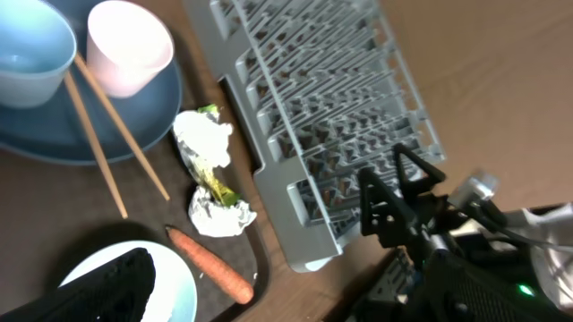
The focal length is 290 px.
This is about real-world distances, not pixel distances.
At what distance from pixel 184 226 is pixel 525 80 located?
84.7 cm

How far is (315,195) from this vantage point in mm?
377

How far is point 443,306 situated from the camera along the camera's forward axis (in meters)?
0.088

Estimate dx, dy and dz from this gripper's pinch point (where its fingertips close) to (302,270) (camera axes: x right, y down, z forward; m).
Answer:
(0.021, 0.130, 0.341)

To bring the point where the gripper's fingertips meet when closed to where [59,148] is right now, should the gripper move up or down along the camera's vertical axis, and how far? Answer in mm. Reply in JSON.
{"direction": "up", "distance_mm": 47}

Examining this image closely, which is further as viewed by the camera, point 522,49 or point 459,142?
point 459,142

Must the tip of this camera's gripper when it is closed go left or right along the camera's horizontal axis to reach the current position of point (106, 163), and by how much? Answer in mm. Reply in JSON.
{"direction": "left", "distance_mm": 173}

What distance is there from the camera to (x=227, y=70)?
1.380 feet

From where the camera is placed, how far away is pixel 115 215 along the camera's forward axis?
30.8 centimetres

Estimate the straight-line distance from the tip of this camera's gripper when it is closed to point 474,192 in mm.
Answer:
280

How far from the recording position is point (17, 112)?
0.902 feet

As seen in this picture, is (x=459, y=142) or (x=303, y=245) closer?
(x=303, y=245)

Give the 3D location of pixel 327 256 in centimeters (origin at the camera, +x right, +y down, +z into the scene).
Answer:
(5.1, 12.5, 38.4)

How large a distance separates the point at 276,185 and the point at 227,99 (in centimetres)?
15.4

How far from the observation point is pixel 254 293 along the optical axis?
38.1 cm

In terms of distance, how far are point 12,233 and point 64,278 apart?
59 millimetres

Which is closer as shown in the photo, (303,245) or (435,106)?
(303,245)

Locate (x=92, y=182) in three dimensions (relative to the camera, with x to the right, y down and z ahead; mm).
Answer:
(-206, 22, 303)

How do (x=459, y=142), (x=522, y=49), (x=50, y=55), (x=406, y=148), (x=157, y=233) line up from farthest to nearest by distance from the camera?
(x=459, y=142) → (x=522, y=49) → (x=406, y=148) → (x=157, y=233) → (x=50, y=55)

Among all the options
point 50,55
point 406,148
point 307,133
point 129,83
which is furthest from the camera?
point 307,133

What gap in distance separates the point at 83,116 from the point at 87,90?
60 mm

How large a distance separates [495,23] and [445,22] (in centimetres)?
11.6

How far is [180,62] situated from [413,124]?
1.867ft

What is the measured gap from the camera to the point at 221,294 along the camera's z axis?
35.6 centimetres

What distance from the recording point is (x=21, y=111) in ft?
0.910

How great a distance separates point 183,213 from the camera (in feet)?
1.168

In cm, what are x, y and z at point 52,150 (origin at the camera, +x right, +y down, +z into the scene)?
(-22.7, -1.1, 27.6)
